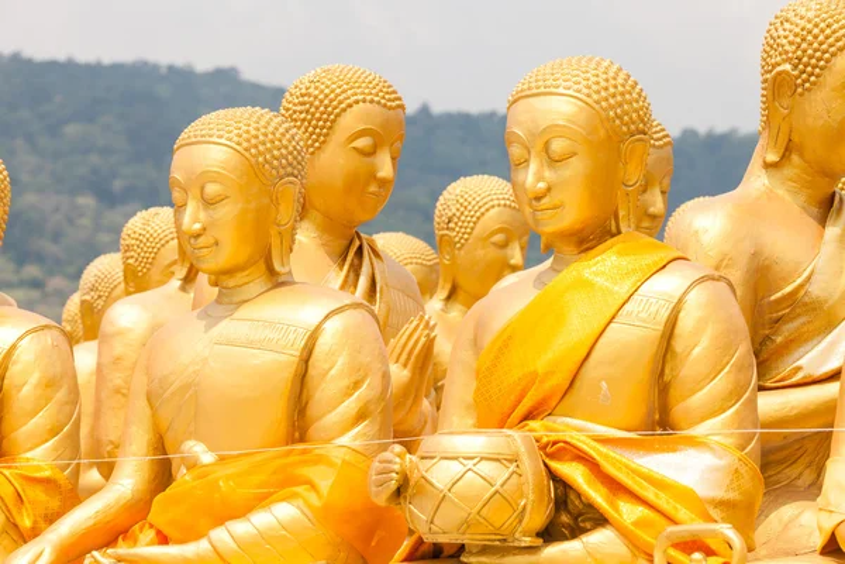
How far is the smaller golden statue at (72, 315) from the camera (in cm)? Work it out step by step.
Opposite edges: (70, 295), (74, 345)
Physical size ~ 30.7 cm
Apparent size = sqrt((74 - 70)**2 + (345 - 295)**2) = 50 px
Focal length ~ 3460 px
Distance = focal length * physical size / apparent size = 3460 * 30.7 / 50 = 2124.4 cm
